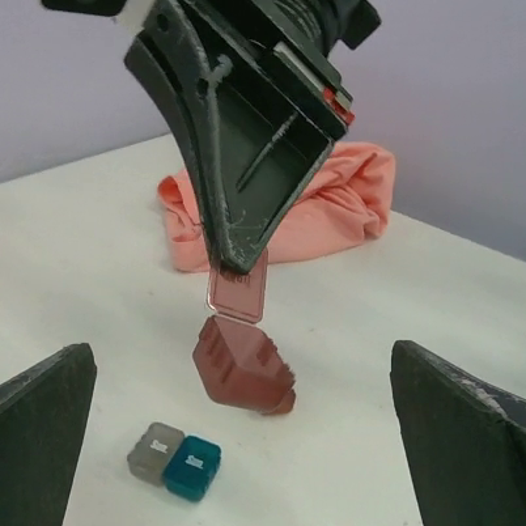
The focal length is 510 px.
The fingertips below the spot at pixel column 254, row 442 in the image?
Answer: no
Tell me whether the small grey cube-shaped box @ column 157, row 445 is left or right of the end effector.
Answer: left
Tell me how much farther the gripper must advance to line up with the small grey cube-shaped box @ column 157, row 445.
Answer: 6 centimeters
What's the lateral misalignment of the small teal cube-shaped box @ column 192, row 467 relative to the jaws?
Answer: left by 3 centimeters
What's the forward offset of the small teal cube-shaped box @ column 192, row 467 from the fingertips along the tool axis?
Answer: 5 centimeters
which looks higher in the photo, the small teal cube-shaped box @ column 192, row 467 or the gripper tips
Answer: the gripper tips
